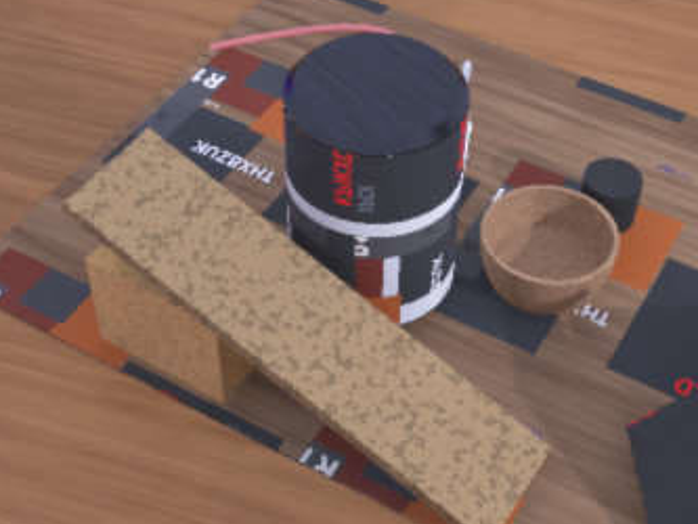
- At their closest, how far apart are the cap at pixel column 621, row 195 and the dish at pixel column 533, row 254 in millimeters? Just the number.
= 6
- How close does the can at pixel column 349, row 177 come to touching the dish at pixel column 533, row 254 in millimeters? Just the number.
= 11
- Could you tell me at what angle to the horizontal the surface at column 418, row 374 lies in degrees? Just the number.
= 22
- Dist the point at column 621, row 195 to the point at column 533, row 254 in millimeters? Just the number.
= 48
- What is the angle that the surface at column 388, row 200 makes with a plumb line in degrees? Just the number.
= 0
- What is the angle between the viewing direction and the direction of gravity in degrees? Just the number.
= 43
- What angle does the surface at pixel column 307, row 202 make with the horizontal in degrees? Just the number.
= 90
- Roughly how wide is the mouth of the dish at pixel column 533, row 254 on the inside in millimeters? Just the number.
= 56
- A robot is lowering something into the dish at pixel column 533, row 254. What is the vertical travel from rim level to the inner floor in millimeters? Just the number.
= 21
